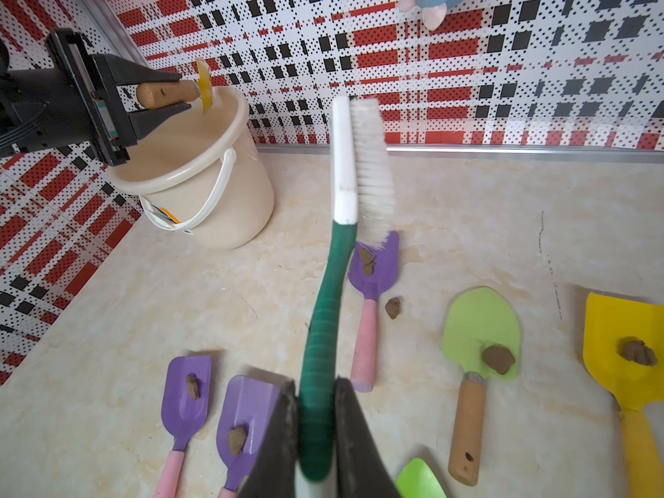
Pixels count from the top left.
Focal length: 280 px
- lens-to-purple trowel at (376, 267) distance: 399 millimeters.
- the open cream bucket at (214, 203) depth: 361 millimeters.
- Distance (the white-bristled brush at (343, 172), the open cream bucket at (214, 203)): 288 millimeters.
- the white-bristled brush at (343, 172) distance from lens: 125 millimeters.
